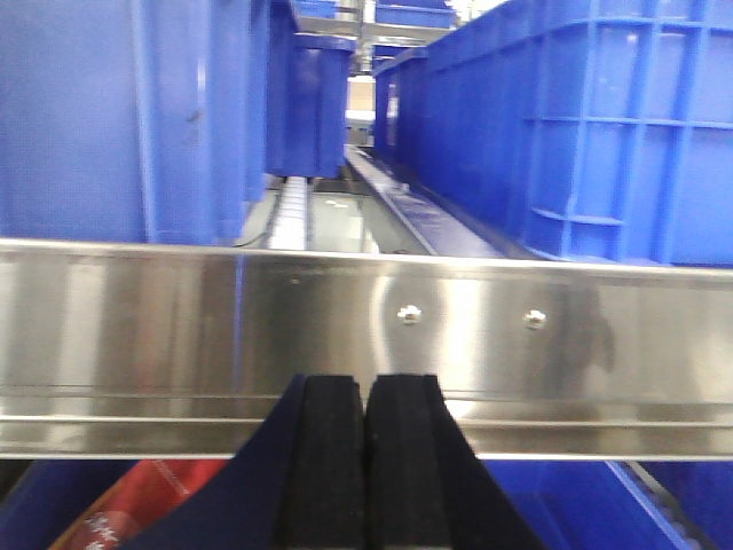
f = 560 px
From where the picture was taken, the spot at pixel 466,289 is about 25.8 cm away.
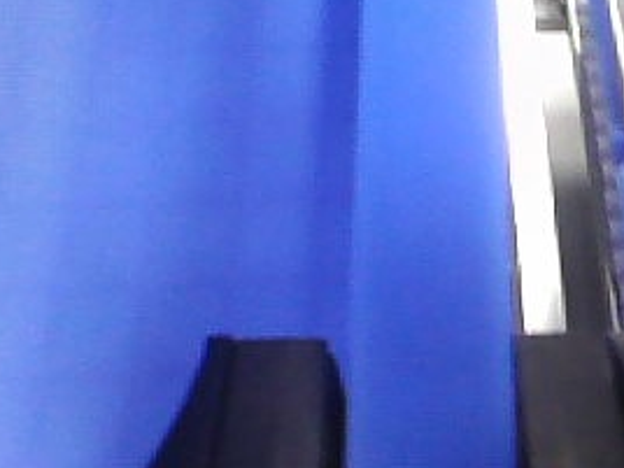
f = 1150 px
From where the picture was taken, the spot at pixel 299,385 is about 10.1 cm away.
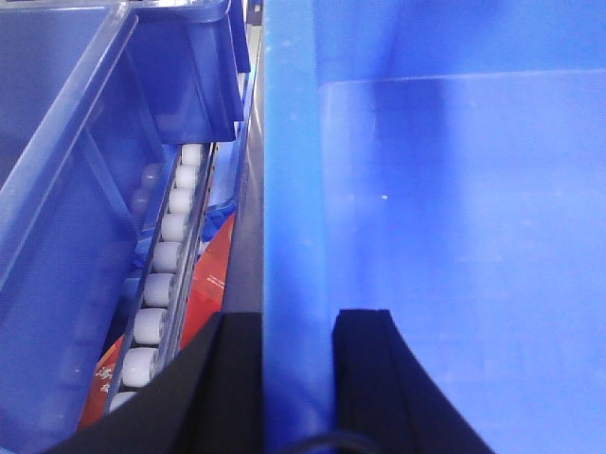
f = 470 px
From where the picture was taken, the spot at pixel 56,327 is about 29.8 cm away.
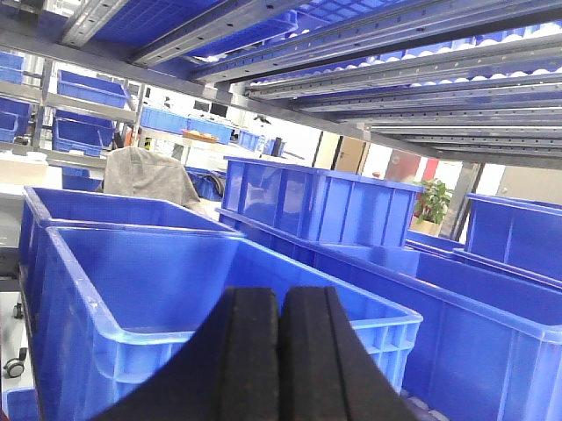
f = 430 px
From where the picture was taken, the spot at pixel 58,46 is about 89.0 cm away.
